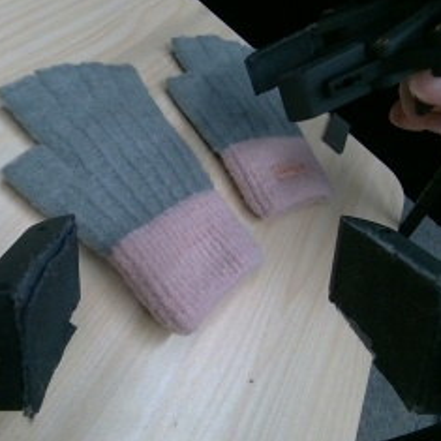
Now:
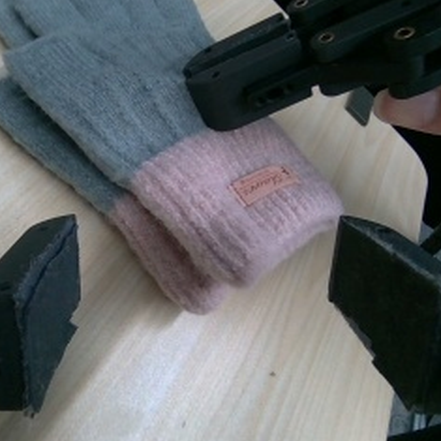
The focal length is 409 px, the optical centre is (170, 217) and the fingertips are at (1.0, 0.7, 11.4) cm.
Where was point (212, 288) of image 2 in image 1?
[192, 313]
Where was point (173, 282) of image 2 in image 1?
[162, 310]
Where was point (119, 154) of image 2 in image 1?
[111, 221]
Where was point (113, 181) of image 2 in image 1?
[110, 234]
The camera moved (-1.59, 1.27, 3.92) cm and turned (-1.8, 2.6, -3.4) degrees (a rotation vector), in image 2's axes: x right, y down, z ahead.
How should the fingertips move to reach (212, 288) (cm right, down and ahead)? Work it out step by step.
Match in image 1: (192, 313)
Lens distortion: small
Corrected for the turn = (192, 313) rotated by (1.8, -2.6, 3.4) degrees = (168, 300)
Shift in x = 168 - 212 = -44 px
Pixels from centre = 168 - 170 = -2 px
Depth = (focal length * move right - pixels from centre * move ahead) / shift = (409 * (-1.59) - (-2) * 3.92) / (-44) = (-650.31 - (-7.84)) / (-44) = -642.47 / (-44) = 14.6 cm
Right of the camera = (x - centre x) * depth / focal length = (212 - 170) * 14.6 / 409 = 1.5 cm
Down from the camera = (y - centre y) * depth / focal length = (288 - 217) * 14.6 / 409 = 2.5 cm
Offset = (right, down, depth) - fingertips = (1.5, 2.5, 14.6) - (1.0, 0.7, 11.4) = (0.5, 1.8, 3.2) cm
Between the fingers? no
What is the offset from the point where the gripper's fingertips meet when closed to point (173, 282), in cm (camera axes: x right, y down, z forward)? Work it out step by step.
Match in image 1: (162, 310)
Lens distortion: small
Corrected for the turn = (162, 310) rotated by (1.8, -2.6, 3.4) degrees = (138, 296)
Shift in x = 138 - 173 = -35 px
Pixels from centre = 138 - 170 = -32 px
Depth = (focal length * move right - pixels from centre * move ahead) / shift = (409 * (-1.59) - (-32) * 3.92) / (-35) = (-650.31 - (-125.44)) / (-35) = -524.87 / (-35) = 15.0 cm
Right of the camera = (x - centre x) * depth / focal length = (173 - 170) * 15.0 / 409 = 0.1 cm
Down from the camera = (y - centre y) * depth / focal length = (282 - 217) * 15.0 / 409 = 2.4 cm
Offset = (right, down, depth) - fingertips = (0.1, 2.4, 15.0) - (1.0, 0.7, 11.4) = (-0.9, 1.7, 3.6) cm
Between the fingers? no
